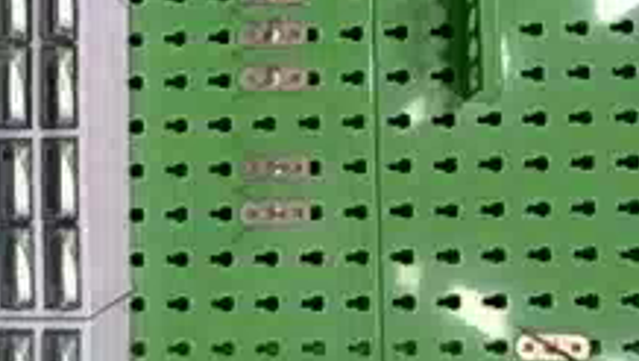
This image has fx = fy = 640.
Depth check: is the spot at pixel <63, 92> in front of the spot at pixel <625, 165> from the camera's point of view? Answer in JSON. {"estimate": true}
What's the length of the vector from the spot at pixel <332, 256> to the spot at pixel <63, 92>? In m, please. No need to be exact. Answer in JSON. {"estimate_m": 0.34}
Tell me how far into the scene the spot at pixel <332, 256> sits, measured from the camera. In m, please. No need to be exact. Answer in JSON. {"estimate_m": 0.71}
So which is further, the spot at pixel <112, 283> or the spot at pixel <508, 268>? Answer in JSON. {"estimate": "spot at pixel <508, 268>"}
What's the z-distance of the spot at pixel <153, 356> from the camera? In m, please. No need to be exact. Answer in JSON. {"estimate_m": 0.70}
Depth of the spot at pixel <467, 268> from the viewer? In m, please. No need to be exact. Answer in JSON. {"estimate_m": 0.72}
